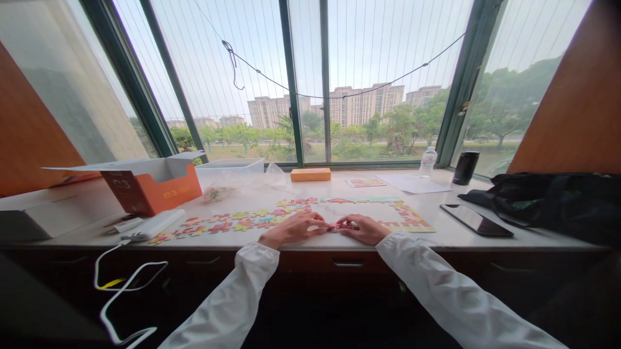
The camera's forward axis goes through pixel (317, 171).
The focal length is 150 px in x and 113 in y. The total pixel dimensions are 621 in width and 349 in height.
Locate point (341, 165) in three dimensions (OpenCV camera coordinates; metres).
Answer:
(0.171, -0.060, 1.118)

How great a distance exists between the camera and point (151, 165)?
0.66m

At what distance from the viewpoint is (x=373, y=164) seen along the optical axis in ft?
3.57

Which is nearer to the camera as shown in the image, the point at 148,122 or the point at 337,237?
the point at 337,237

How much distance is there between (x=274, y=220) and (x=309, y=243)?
0.553 feet

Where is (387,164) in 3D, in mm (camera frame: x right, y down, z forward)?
(482, -65, 1072)

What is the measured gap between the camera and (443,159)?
1.05 m

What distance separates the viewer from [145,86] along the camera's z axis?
34.92 inches

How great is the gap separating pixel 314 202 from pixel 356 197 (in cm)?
17.5

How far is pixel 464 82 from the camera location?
841 mm

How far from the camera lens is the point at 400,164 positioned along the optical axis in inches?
42.97

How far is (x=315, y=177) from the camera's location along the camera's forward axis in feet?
2.86

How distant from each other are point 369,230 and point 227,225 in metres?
0.42

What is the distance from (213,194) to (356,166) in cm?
87.0

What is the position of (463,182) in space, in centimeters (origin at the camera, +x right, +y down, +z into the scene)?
(70.0, 6.7, 74.2)

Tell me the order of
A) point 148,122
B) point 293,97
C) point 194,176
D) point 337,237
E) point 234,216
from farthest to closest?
1. point 148,122
2. point 293,97
3. point 194,176
4. point 234,216
5. point 337,237

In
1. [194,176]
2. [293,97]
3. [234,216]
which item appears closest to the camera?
[234,216]

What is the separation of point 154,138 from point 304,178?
1079 mm

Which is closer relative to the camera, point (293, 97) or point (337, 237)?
point (337, 237)

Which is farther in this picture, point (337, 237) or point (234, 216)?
point (234, 216)

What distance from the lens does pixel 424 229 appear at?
0.42 meters

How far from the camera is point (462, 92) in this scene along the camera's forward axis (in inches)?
34.03

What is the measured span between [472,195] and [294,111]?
3.215 feet
